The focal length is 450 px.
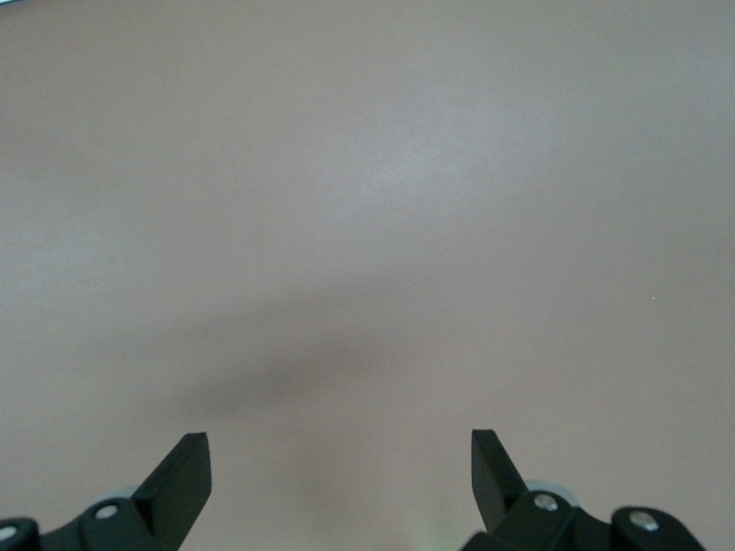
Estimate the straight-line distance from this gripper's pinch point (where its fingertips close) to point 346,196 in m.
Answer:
0.49

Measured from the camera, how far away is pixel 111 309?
2.085 ft

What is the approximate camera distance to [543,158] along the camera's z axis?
0.61m

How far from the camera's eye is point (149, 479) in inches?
4.72

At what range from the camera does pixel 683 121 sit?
605 millimetres

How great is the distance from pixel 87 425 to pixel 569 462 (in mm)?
722

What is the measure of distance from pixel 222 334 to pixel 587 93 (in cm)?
61.1

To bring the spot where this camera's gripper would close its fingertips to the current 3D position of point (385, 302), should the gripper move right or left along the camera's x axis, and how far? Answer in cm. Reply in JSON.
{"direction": "right", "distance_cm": 3.2}

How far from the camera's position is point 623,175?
0.61m

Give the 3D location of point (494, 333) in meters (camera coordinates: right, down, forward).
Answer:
(0.179, 0.081, 0.640)

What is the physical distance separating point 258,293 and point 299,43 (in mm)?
346

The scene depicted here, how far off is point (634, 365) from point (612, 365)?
32 millimetres

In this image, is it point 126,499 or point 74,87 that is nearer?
point 126,499

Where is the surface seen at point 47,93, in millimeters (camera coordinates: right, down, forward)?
(-440, -251, 601)

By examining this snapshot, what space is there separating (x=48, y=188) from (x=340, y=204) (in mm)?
409

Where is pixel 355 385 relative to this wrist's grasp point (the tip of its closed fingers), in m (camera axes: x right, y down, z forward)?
(-0.011, 0.098, 0.486)

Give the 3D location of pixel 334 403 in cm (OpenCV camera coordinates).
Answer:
(-5.2, 18.5, 65.3)

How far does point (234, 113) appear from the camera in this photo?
605 millimetres

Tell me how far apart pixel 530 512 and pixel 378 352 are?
1.789ft

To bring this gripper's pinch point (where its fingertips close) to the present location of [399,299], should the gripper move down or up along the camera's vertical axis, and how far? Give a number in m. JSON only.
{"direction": "up", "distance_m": 0.029}

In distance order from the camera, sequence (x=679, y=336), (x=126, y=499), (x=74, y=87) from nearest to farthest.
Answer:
(x=126, y=499)
(x=74, y=87)
(x=679, y=336)

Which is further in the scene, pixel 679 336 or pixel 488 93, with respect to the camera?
pixel 679 336

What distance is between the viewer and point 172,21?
59.1 centimetres

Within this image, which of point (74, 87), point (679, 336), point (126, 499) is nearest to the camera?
point (126, 499)

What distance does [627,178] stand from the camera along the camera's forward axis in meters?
0.61

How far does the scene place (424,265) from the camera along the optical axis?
24.77 inches
